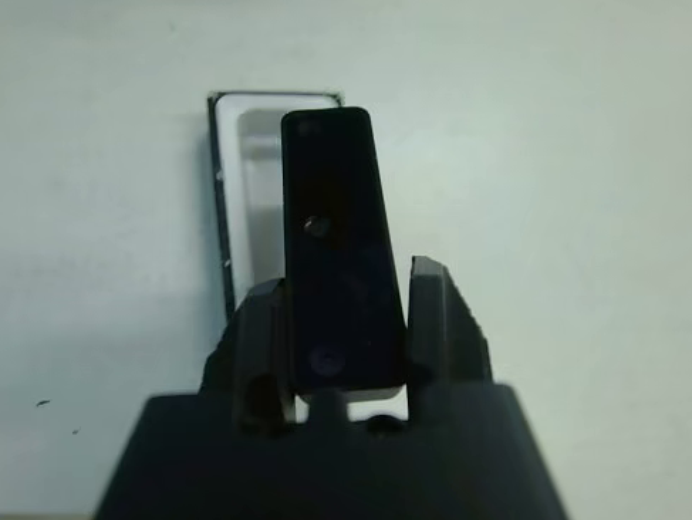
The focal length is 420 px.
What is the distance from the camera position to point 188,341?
0.151 m

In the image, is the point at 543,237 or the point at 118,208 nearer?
the point at 118,208

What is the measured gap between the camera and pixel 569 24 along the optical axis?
23.5cm

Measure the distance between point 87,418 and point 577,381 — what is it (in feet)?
0.626

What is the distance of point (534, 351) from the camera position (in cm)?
17.7

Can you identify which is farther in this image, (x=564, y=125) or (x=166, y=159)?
(x=564, y=125)

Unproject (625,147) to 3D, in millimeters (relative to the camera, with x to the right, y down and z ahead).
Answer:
(140, -56, 219)

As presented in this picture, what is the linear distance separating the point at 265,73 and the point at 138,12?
58 mm

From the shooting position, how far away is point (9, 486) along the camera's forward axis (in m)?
0.127

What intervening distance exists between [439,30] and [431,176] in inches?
3.08

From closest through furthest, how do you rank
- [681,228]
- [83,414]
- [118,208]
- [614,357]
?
[83,414] → [118,208] → [614,357] → [681,228]

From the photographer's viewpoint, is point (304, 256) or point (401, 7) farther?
point (401, 7)

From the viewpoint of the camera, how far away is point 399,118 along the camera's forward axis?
196 mm

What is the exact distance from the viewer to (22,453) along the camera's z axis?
131mm

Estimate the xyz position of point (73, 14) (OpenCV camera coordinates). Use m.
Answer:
(-0.112, -0.101, 0.178)

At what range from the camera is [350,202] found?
11.7 centimetres

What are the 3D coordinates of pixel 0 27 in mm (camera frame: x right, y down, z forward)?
(-138, -93, 170)

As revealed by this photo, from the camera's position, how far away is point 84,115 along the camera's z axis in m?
0.167

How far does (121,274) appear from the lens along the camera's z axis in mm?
153

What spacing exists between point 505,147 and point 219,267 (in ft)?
0.464

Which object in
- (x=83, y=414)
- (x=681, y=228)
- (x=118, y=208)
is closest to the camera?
(x=83, y=414)

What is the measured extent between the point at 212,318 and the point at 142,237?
1.59 inches

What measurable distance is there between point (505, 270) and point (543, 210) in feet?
0.120
